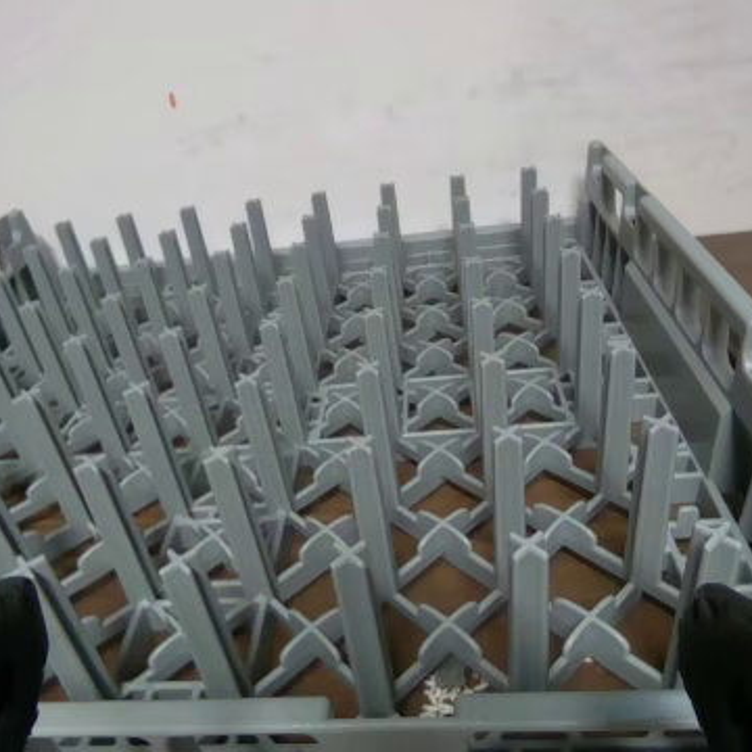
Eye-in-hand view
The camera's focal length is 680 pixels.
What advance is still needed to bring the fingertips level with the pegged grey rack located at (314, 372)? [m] It's 0.331 m.
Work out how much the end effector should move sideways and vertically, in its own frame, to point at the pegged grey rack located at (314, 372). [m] Go 0.033 m left and 0.121 m down.
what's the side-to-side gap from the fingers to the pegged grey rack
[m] That's 0.033 m left.
